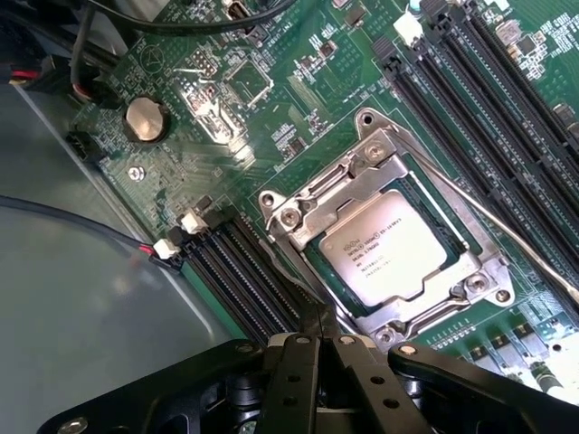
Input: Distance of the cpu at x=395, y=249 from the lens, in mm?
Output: 151 millimetres
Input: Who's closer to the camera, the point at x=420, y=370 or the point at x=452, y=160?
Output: the point at x=420, y=370
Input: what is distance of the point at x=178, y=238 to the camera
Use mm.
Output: 161 millimetres
